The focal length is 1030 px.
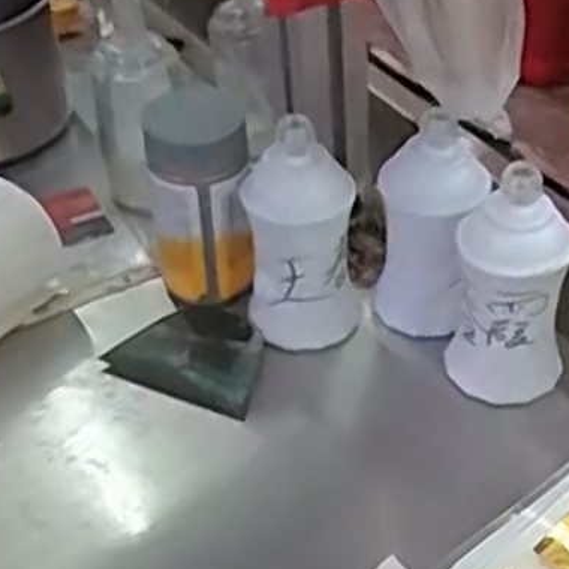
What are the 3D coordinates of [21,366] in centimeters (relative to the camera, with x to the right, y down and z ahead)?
(-13.7, 4.4, 56.1)

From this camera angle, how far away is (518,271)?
46.5 centimetres

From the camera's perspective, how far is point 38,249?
58.3 centimetres

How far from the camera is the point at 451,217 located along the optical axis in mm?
510

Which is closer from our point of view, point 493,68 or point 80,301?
point 493,68

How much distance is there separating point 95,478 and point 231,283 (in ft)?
0.46

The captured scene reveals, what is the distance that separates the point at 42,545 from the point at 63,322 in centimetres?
15.2

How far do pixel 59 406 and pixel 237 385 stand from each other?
0.09 m

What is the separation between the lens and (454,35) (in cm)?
41.6

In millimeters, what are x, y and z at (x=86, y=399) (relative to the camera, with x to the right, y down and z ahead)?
(-100, 59, 534)

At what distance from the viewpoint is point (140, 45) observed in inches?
23.46

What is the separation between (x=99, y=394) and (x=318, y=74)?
20.3 centimetres

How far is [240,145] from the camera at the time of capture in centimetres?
53.9

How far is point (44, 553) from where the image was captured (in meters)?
0.47

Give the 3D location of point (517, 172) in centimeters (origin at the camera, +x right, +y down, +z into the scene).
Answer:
(10.5, -5.0, 46.1)

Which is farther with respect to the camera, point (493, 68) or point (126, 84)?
point (126, 84)

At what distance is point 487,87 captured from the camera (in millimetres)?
419

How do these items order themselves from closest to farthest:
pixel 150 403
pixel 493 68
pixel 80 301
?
pixel 493 68, pixel 150 403, pixel 80 301

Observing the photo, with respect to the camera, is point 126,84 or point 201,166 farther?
point 126,84

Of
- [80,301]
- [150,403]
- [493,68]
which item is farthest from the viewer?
[80,301]

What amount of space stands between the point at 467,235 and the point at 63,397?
222 mm

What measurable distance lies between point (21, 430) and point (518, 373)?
250 millimetres

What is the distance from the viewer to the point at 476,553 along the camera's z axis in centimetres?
36.2
